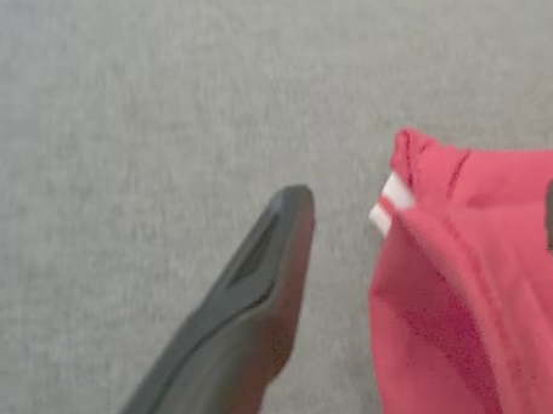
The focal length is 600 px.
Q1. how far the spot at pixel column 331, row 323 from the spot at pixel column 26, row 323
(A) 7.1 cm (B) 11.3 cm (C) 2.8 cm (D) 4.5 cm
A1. (A) 7.1 cm

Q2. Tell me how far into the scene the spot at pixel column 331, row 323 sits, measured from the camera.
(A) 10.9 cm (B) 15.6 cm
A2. (B) 15.6 cm

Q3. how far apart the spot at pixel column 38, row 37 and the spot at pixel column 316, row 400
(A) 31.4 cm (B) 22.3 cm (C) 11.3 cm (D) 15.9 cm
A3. (D) 15.9 cm

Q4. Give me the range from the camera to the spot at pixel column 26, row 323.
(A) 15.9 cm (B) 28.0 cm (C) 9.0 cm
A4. (A) 15.9 cm

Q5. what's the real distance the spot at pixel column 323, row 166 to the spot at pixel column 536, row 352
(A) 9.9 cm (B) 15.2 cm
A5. (A) 9.9 cm

